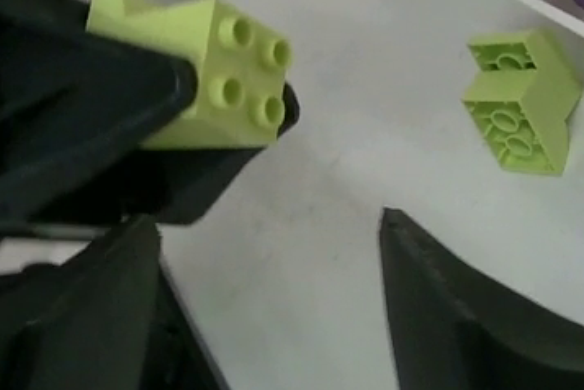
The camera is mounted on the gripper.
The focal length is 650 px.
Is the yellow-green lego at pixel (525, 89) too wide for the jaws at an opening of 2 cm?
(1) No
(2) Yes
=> 2
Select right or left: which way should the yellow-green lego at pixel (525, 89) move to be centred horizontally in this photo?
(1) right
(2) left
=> 2
